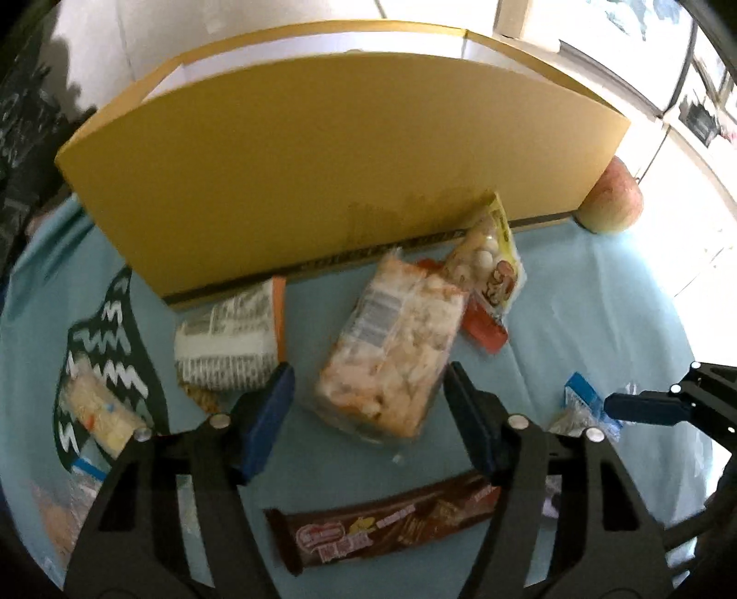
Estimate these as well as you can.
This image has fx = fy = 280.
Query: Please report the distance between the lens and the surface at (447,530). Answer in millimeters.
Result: 86 mm.
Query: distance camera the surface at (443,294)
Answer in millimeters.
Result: 119 mm.
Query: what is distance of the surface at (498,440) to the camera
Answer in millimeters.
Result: 69 mm.
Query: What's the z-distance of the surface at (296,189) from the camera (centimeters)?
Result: 10.7 cm.
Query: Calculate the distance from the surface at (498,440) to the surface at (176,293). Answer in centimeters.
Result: 16.6 cm.
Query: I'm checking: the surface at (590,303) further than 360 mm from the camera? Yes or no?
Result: No.
